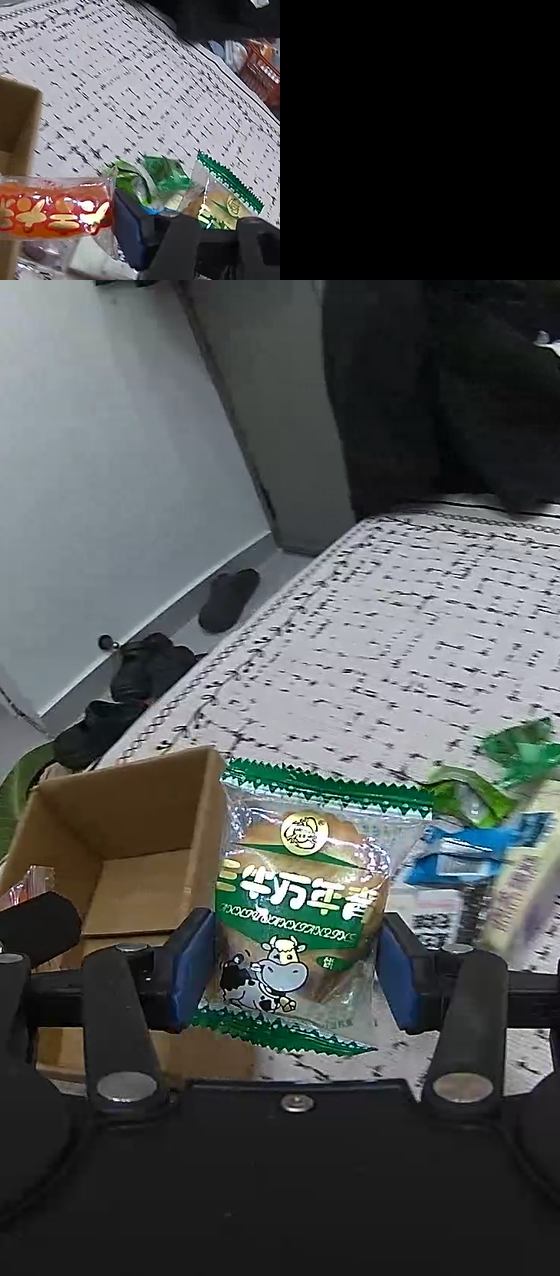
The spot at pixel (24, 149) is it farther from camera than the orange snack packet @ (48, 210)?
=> Yes
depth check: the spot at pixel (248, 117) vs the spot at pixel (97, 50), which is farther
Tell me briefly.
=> I'd go with the spot at pixel (248, 117).
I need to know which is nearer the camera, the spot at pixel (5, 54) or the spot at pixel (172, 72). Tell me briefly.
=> Pretty sure it's the spot at pixel (5, 54).
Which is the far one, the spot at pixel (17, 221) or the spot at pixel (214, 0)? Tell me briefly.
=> Probably the spot at pixel (214, 0).
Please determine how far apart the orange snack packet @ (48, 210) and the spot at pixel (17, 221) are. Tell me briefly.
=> About 0.011 m, straight-line.
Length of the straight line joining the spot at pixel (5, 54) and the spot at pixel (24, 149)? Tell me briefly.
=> Roughly 0.229 m.
